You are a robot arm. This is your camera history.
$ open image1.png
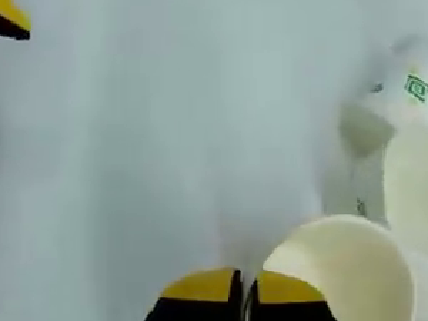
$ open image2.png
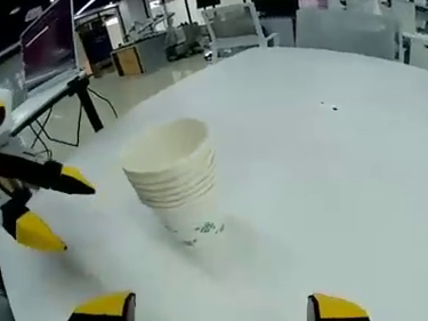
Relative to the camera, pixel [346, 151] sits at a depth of 12.2 in.
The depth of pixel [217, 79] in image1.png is 8.5 in.
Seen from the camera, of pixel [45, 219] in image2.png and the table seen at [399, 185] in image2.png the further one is pixel [45, 219] in image2.png.
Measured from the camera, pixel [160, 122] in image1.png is 8.0 in away.
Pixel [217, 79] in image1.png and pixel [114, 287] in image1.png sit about 6.4 in from each other.
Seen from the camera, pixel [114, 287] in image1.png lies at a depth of 6.9 in.
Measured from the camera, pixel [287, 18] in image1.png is 9.3 in away.
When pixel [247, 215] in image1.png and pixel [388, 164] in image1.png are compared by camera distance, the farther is pixel [247, 215] in image1.png.
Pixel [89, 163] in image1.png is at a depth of 7.5 in.
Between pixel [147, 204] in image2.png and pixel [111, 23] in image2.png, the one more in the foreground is pixel [147, 204] in image2.png.
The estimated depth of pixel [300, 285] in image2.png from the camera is 7.0 in.
